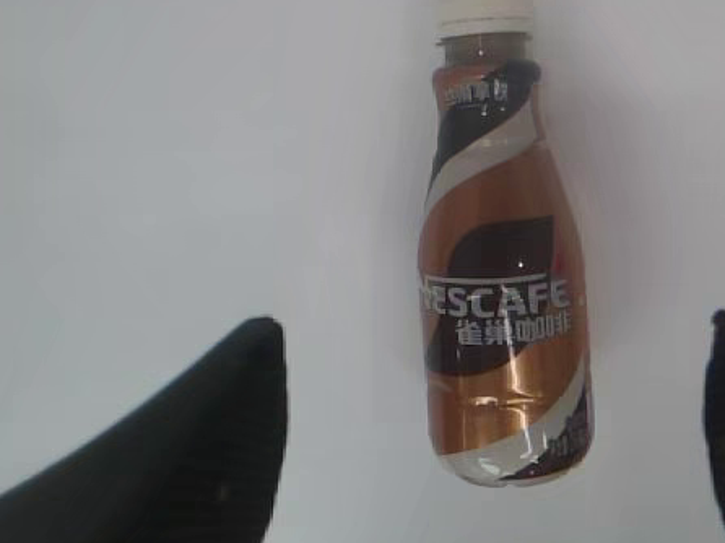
alignment offset from the gripper's centerline to the white cap:
0.2 cm left, 2.5 cm up.
the white cap z-depth:
26.2 cm.
